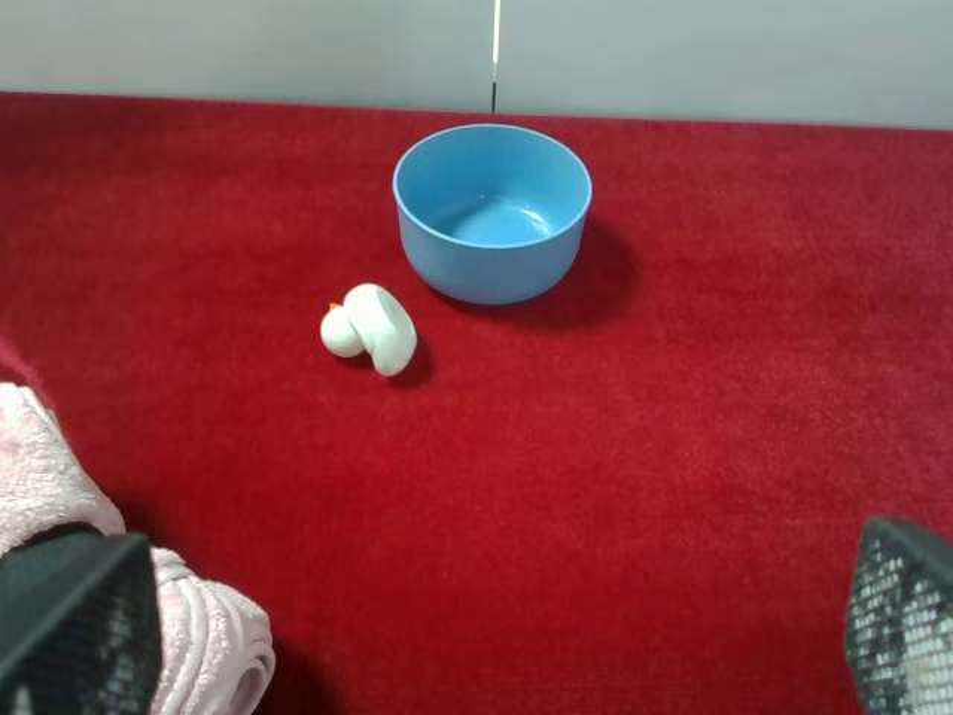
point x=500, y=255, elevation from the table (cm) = 5
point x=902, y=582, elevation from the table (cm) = 29
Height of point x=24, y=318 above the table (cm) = 0
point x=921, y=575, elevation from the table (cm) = 29
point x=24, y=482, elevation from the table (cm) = 8
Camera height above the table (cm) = 38
